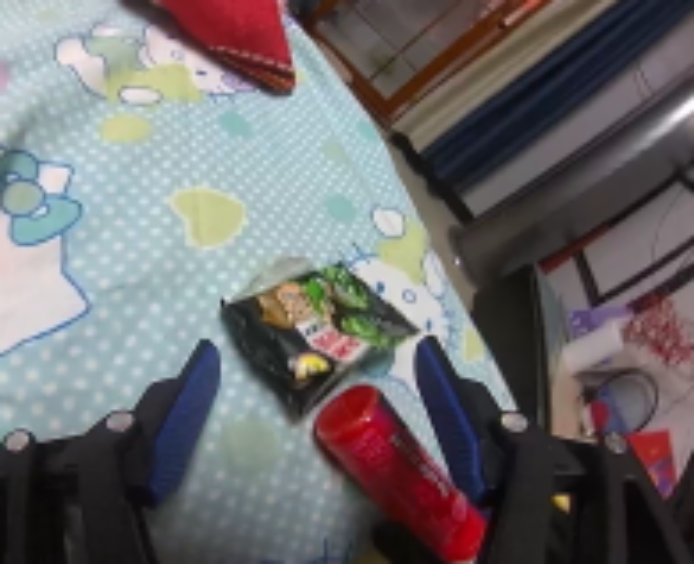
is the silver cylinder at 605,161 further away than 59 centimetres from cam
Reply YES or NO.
YES

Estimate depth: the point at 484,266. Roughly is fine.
179 centimetres

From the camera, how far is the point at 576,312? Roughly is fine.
121 centimetres

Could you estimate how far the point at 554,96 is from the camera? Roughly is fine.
146 centimetres

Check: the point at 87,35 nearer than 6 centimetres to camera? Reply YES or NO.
NO

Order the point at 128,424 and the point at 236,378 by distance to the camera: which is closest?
the point at 128,424

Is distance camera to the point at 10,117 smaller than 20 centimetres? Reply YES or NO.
YES

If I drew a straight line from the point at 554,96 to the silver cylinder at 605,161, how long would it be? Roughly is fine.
41 centimetres

